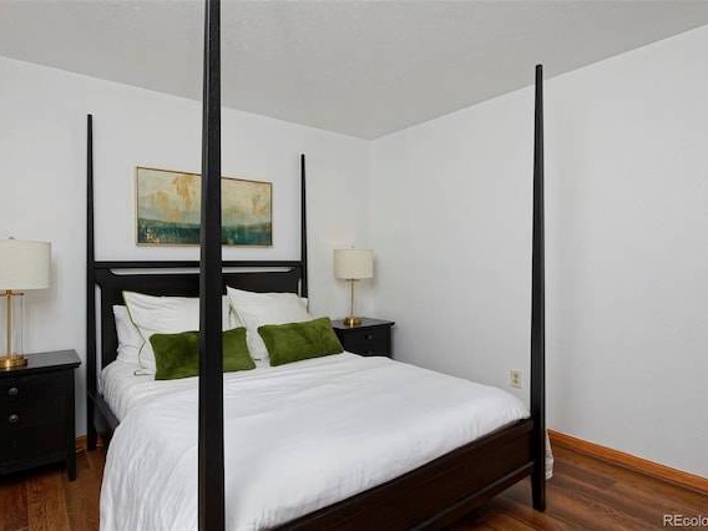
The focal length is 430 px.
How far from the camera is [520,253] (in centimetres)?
307

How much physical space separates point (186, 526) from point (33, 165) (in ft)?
8.12

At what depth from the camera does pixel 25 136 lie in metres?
2.58

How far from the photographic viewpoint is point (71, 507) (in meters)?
2.07

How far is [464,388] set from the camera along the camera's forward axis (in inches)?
83.0

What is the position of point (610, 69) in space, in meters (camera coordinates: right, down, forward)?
(1.54, -1.18, 2.61)

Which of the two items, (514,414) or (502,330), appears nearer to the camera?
(514,414)

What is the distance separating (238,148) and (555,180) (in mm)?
2354

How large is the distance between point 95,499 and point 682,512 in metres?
2.87

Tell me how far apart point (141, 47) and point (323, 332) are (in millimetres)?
2026

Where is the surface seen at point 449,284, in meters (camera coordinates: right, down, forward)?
(0.79, 0.16, 3.56)

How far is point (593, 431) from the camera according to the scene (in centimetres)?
270

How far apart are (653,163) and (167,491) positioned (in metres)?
2.82

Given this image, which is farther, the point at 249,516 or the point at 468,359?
the point at 468,359

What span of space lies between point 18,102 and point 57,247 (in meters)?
0.89

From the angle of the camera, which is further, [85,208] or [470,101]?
[470,101]

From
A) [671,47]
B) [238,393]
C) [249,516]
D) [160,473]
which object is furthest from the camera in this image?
[671,47]

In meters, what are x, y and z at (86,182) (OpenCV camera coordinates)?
(-1.74, -0.54, 2.75)

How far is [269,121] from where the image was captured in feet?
11.8

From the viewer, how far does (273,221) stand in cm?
364

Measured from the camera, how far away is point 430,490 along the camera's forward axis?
162 cm

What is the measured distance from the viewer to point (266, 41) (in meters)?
2.33

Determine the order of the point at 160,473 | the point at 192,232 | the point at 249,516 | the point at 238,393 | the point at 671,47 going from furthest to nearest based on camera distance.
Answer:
the point at 192,232
the point at 671,47
the point at 238,393
the point at 160,473
the point at 249,516
